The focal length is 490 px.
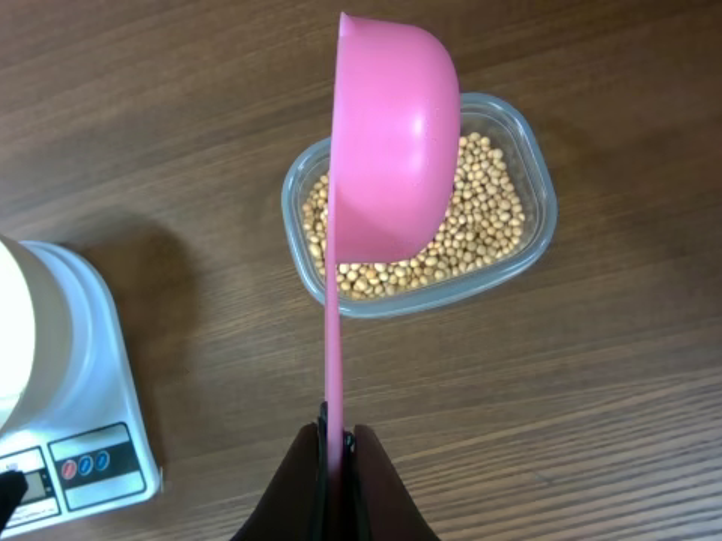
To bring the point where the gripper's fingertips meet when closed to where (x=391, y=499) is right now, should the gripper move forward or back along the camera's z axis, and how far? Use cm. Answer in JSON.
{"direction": "back", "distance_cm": 3.0}

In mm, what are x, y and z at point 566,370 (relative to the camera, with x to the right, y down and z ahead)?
(144, 71, 350)

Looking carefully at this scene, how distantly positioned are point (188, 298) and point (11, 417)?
0.464 feet

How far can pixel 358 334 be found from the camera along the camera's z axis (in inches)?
14.41

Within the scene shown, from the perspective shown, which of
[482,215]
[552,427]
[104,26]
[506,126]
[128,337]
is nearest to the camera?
[506,126]

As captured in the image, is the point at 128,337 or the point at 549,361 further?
the point at 128,337

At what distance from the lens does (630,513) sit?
1.106 feet

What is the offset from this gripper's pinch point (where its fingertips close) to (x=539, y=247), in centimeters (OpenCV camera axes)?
(10.9, -4.8, 19.6)

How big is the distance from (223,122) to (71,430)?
0.875 ft

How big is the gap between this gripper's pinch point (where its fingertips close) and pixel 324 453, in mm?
17

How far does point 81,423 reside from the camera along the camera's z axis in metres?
0.355

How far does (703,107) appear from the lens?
1.178 feet

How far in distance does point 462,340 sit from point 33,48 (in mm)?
445

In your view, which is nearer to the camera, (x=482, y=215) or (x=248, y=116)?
(x=482, y=215)

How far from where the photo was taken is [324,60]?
389mm

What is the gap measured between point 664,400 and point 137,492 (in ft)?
1.254

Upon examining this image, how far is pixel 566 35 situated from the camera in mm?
374

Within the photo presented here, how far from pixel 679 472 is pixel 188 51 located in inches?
19.14

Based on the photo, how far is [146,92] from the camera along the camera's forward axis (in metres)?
0.402

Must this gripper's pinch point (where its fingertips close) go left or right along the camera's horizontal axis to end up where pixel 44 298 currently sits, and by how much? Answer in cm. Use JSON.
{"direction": "left", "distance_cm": 19.5}

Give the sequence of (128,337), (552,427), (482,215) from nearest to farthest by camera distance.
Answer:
1. (482,215)
2. (552,427)
3. (128,337)

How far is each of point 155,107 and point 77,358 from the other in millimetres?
211

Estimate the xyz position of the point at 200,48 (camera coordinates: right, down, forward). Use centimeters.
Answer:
(-13.4, -18.6, 40.1)

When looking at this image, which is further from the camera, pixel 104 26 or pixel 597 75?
pixel 104 26

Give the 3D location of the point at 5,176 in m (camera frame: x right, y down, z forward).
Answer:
(-0.310, -0.082, 0.406)

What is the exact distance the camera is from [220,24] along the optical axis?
401 mm

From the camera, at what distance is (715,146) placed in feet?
1.167
